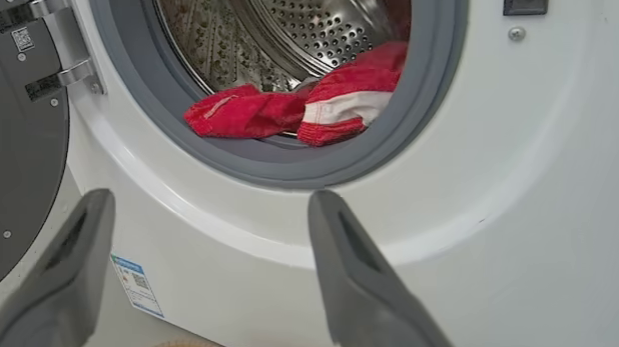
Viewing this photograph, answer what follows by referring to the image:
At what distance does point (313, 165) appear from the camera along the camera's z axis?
0.431 metres

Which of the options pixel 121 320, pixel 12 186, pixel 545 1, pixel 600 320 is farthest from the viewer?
pixel 121 320

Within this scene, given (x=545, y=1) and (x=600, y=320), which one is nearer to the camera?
(x=545, y=1)

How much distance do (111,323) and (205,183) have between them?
360mm

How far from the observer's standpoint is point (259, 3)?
712mm

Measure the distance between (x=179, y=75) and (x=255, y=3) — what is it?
0.844 feet

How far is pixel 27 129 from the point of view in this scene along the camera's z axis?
437mm

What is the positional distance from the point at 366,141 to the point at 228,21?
1.281 ft

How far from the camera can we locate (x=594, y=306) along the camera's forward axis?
1.227 feet

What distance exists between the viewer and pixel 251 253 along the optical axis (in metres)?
0.503

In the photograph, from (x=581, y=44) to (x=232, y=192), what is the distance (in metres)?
0.316

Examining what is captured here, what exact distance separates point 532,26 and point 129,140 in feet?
1.296

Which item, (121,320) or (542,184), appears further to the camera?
(121,320)

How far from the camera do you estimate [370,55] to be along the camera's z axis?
1.660 ft

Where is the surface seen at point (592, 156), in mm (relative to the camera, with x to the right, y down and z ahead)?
(158, -11, 317)

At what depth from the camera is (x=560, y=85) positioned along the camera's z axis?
31.6 cm

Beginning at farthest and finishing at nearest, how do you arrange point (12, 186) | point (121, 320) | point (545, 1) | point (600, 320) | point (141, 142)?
point (121, 320) → point (141, 142) → point (12, 186) → point (600, 320) → point (545, 1)

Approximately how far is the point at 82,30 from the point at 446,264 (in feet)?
1.291

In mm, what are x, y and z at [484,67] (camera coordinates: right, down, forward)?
(107, -67, 330)

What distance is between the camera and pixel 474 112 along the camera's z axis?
1.153 ft

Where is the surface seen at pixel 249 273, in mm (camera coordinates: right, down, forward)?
(-64, 106, 524)

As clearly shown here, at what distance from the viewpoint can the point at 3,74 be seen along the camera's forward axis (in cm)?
40.4

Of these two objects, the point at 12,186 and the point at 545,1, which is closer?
the point at 545,1
